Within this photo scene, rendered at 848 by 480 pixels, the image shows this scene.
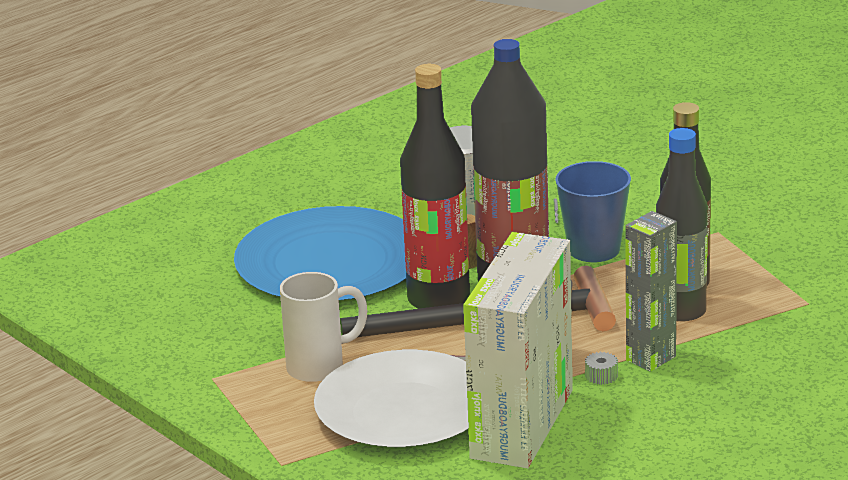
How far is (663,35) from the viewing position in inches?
145.30

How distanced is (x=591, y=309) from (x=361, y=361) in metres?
0.284

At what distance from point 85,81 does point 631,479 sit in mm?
2914

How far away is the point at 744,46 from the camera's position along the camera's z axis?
3.646 meters

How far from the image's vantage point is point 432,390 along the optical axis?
2.878 m

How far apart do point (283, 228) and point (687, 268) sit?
54.7cm

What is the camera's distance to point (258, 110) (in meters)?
5.254

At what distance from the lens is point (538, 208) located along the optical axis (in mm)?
3019

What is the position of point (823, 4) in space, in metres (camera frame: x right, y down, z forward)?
(0.589, -0.347, 3.761)

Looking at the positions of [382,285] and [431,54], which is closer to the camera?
[382,285]

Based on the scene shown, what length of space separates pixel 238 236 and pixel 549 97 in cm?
54.6

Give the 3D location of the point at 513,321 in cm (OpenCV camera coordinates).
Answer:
(9.3, 8.5, 265.5)

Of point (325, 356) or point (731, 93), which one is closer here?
point (325, 356)

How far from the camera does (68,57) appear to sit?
5.521 m

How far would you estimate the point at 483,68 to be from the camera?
3.620 metres

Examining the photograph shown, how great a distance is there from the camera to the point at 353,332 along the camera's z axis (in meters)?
2.941

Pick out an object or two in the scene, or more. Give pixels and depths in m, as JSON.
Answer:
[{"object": "mug", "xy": [315, 324], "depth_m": 2.876}, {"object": "gear", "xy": [601, 368], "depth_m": 2.872}]

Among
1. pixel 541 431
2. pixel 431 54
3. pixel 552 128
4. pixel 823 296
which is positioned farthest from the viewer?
pixel 431 54
